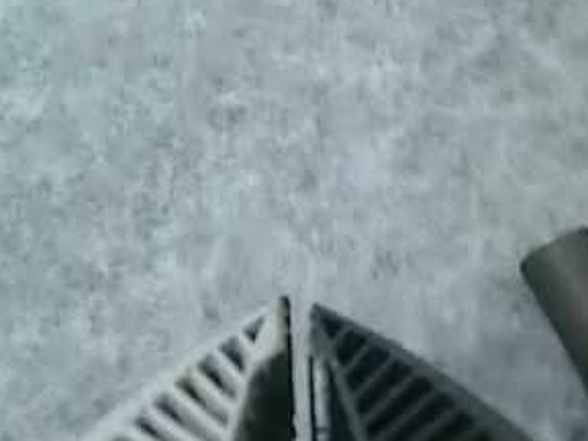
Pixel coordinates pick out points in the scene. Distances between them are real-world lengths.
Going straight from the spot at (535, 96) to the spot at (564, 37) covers 2.0 cm.
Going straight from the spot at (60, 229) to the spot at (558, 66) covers 12.1 cm.
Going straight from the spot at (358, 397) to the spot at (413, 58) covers 12.3 cm.
